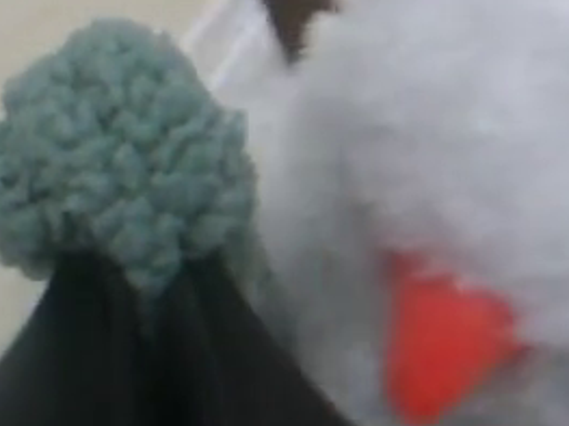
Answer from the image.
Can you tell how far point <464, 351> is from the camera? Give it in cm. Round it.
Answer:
19 centimetres
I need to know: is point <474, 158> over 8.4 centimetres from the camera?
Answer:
yes
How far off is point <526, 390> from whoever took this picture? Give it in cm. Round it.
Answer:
21 centimetres
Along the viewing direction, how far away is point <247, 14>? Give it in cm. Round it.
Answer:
39 centimetres
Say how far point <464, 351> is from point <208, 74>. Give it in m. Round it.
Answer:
0.22 metres
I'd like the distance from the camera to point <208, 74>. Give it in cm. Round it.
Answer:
38 centimetres
